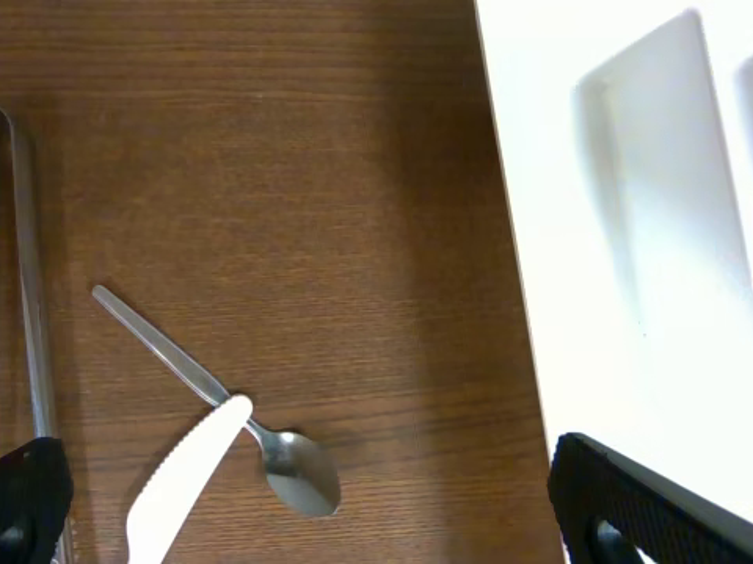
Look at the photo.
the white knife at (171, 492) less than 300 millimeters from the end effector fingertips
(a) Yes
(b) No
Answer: a
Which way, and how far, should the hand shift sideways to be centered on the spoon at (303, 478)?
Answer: Left: 4 millimeters.
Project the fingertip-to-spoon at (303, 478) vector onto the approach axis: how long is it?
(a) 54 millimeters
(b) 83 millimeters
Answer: b
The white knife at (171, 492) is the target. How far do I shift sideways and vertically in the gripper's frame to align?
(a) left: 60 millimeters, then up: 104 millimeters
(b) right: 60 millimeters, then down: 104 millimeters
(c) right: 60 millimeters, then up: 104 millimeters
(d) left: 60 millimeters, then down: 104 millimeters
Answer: d
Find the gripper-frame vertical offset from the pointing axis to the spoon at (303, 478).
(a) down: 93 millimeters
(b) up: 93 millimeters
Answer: a
